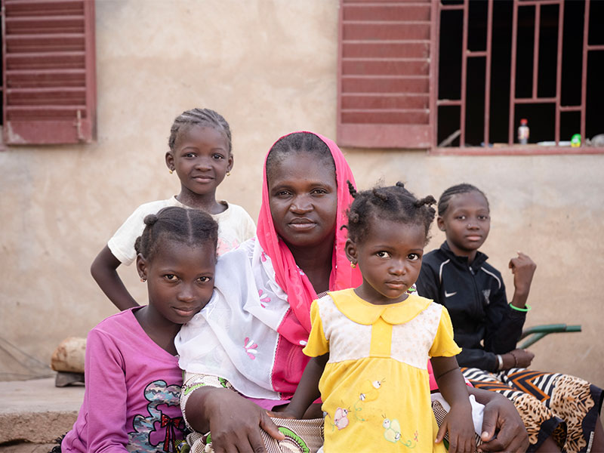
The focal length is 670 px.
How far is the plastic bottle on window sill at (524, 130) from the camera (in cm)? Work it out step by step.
Edge pixels: (523, 118), (523, 144)
Real size ≈ 22.3 cm
Size in pixels = 144 - 118 = 26 px
Depth = focal length × real size / size in pixels = 670 × 22.3 / 26 = 574.7 cm
